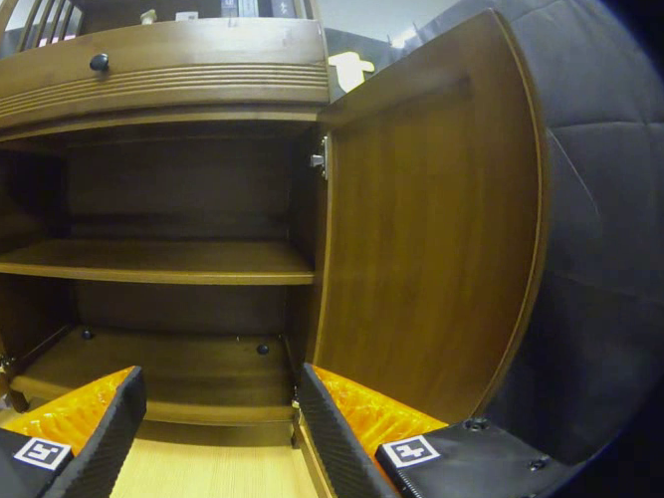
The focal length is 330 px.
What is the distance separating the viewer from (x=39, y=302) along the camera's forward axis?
0.453m

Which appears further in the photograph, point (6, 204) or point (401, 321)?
point (6, 204)

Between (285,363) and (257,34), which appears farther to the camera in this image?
(285,363)

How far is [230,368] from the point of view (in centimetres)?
59.0

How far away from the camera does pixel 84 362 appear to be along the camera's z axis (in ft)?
1.541

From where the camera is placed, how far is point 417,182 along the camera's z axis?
19.5cm

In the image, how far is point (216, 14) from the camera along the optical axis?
0.535 meters

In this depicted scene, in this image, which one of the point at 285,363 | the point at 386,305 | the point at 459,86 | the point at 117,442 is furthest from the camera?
the point at 285,363

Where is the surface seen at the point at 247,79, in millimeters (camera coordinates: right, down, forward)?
(-82, -223, 312)

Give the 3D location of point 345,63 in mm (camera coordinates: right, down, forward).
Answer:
(121, -807, 1065)

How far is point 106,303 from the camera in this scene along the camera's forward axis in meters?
0.655

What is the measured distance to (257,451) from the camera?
466 mm

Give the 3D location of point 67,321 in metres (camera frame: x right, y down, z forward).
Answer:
(-0.648, 0.227, 0.579)

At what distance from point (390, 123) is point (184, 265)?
0.310 m

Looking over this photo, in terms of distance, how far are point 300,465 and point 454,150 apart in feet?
1.873

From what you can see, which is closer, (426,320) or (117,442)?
(117,442)

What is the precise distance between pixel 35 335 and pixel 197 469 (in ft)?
1.523

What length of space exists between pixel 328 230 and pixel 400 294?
16.3cm

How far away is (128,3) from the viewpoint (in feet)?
1.536

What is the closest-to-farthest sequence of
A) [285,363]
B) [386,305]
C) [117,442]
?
[117,442]
[386,305]
[285,363]

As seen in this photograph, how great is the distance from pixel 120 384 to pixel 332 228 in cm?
28.5

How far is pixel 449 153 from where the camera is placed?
16.1cm

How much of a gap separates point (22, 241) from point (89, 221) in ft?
0.684
